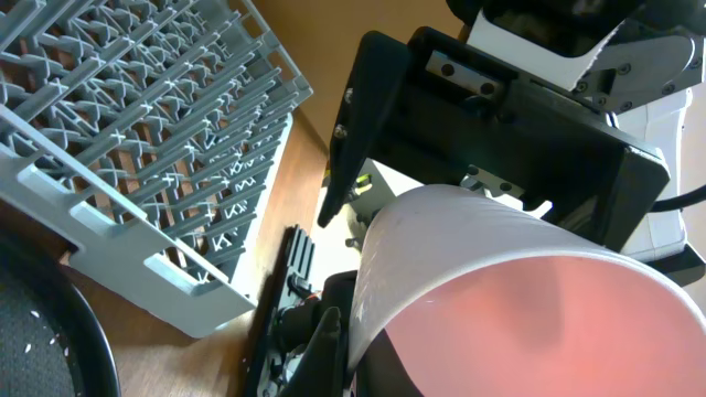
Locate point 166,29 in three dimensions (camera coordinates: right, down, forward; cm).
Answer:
(-27.2, -24.6, 51.4)

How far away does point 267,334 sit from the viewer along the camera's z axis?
472 mm

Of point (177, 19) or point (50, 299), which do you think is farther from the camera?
point (177, 19)

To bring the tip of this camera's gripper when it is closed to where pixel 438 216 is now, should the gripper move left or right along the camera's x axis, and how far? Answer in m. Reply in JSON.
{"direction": "right", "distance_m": 0.027}

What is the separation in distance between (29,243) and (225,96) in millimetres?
352

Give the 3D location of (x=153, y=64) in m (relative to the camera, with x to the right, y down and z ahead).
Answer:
(-0.262, -0.177, 0.467)

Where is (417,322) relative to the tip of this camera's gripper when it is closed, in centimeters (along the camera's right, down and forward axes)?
(2.5, 1.3, 4.0)

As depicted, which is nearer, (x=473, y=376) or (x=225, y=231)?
(x=473, y=376)

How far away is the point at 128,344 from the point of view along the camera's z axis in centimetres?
33.7

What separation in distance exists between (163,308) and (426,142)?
0.323 metres

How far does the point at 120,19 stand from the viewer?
450 millimetres

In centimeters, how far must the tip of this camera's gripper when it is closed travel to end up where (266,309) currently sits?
45.4

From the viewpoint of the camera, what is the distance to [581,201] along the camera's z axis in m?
0.156

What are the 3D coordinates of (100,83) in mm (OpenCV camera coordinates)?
(-281, -129, 394)

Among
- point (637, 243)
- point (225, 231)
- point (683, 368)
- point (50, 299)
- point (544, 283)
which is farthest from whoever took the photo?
point (225, 231)

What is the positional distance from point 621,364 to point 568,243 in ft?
0.207

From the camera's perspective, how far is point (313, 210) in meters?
0.748

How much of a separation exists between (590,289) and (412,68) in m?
0.115

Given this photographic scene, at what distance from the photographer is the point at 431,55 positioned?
160 mm

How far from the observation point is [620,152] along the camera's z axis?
0.143 m

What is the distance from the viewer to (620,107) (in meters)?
0.220

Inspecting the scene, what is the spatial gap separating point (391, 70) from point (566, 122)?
77mm

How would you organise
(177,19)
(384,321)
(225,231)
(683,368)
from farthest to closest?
1. (177,19)
2. (225,231)
3. (683,368)
4. (384,321)

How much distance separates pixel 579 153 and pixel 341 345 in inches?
5.50

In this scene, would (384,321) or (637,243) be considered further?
(637,243)

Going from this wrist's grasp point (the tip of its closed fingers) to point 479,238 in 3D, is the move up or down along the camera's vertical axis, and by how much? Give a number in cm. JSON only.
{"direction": "up", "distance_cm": 2.4}

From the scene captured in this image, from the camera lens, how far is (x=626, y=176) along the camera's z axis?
0.136 m
